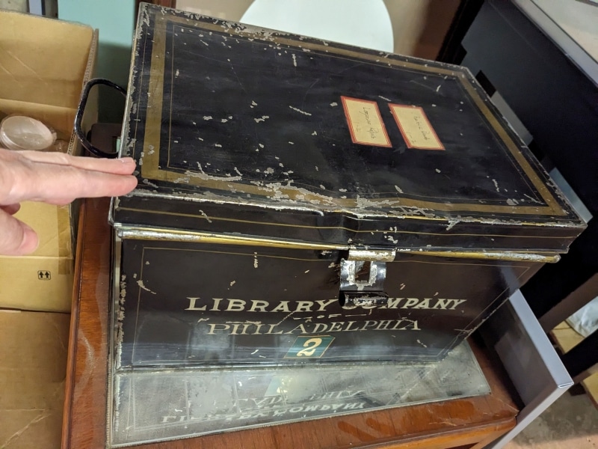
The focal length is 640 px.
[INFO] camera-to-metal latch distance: 52.9 centimeters
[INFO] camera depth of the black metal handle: 55.7 centimeters
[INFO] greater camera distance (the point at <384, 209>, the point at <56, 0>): The point at <56, 0>
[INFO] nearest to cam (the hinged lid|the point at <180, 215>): The point at <180, 215>
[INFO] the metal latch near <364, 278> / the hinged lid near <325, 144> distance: 11.9 centimeters
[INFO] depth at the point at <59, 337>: 68.2 centimeters
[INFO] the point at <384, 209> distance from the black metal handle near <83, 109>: 27.4 centimeters
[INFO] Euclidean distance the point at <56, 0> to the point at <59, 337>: 38.5 centimeters
